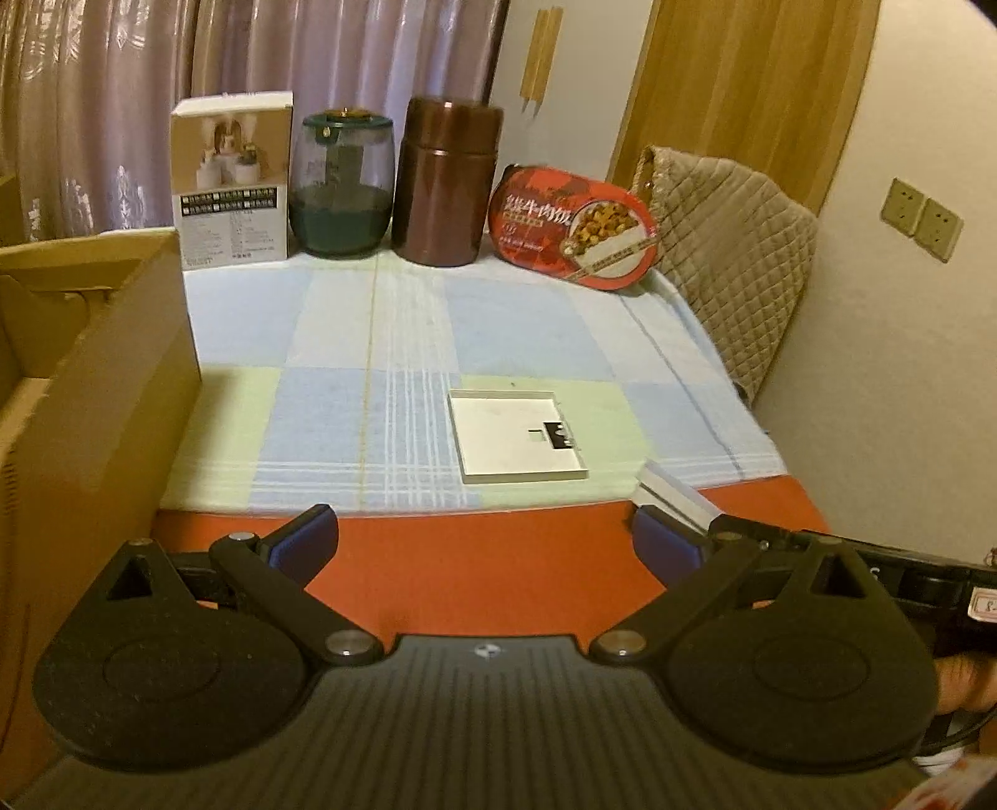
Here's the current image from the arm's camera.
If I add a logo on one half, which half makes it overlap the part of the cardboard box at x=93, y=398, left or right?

left

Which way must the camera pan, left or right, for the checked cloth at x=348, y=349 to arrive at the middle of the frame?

left

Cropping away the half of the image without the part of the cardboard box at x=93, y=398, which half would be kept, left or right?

left

